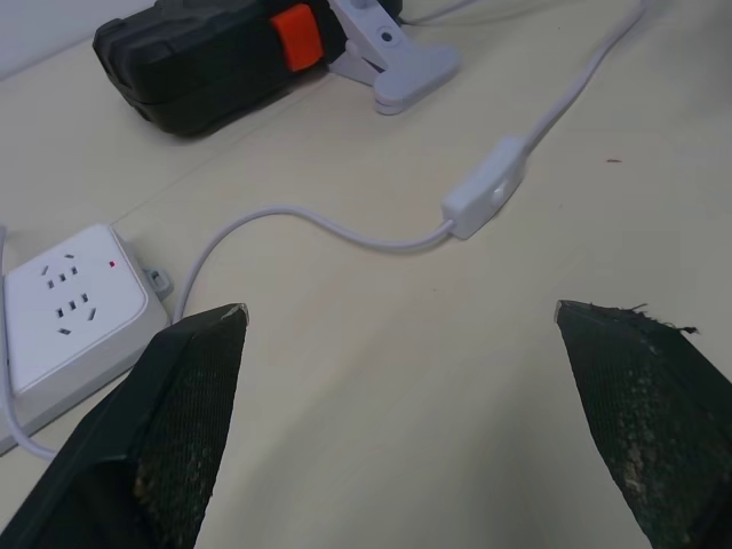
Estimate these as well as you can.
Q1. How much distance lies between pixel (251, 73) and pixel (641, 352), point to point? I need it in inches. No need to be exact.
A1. roughly 14 in

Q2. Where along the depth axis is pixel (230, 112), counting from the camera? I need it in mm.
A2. roughly 363 mm

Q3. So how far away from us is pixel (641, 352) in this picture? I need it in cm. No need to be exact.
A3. roughly 7 cm

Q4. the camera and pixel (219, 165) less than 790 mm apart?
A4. yes

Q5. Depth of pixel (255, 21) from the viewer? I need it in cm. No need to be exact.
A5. roughly 33 cm

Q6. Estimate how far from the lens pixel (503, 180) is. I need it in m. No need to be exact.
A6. roughly 0.23 m

